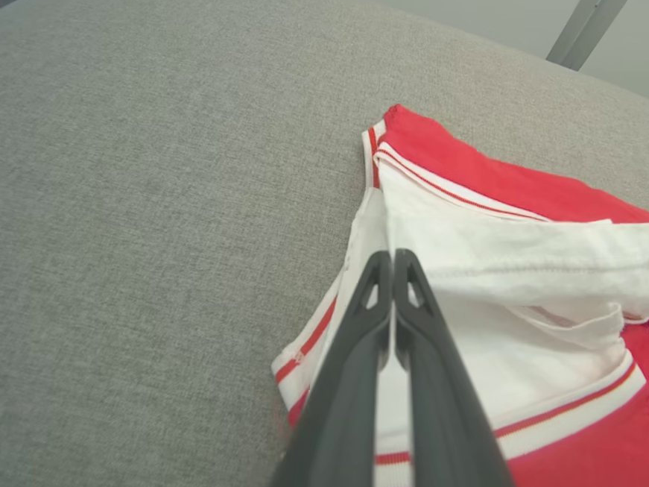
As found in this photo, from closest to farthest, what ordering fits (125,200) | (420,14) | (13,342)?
(13,342) < (125,200) < (420,14)

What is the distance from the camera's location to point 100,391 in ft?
0.48

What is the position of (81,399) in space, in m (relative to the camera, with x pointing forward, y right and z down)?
(0.146, -0.090, 0.058)

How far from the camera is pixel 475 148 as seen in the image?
0.756 ft

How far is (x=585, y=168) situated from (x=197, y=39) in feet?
0.96

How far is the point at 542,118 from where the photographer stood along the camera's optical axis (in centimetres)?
26.4

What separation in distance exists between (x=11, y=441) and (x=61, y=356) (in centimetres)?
3.2

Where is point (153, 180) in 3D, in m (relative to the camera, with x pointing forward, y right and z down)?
(0.194, -0.084, -0.031)

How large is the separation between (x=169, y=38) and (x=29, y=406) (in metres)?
0.24

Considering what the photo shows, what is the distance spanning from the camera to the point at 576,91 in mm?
307

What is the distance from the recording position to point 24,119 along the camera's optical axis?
8.34 inches

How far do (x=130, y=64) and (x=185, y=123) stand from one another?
2.73 inches

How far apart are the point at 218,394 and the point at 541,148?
25.4 cm

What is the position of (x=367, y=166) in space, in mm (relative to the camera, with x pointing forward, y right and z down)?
(208, 25, -45)

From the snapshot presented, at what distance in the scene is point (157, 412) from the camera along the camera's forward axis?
0.477 feet

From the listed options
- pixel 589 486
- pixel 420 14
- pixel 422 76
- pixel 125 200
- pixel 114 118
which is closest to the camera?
pixel 589 486

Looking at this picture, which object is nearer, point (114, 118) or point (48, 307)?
point (48, 307)

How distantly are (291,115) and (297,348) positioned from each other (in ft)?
0.48

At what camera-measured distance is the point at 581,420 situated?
14.0 centimetres

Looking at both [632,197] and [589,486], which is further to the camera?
[632,197]

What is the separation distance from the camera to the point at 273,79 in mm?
250

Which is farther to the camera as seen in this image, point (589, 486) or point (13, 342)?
point (13, 342)

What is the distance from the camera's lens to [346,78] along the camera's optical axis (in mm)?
260
